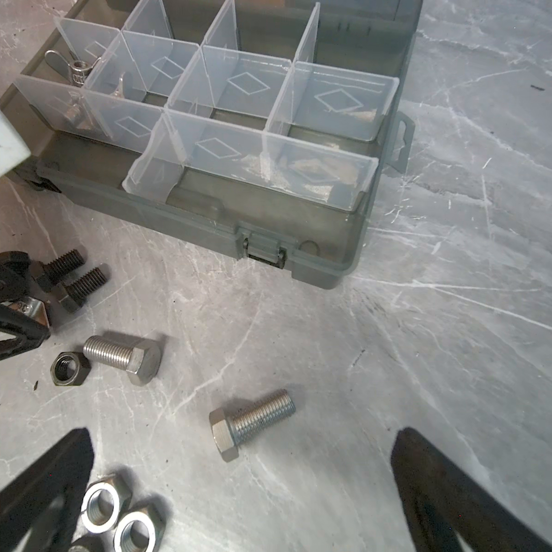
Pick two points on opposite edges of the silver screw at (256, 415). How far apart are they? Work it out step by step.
Real span ≈ 5.0 cm
Endpoints: (214, 440), (290, 396)
Span in pixels = √((290 − 214)² + (440 − 396)²) = 88 px
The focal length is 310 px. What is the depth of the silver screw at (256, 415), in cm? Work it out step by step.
Distance from the camera = focal length × real span / span in pixels = 310 × 5.0 / 88 = 17.6 cm
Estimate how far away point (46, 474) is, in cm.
7.5
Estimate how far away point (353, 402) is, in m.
0.193
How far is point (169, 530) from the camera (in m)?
0.180
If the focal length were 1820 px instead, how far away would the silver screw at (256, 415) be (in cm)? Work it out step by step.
Distance from the camera = focal length × real span / span in pixels = 1820 × 5.0 / 88 = 103.4 cm
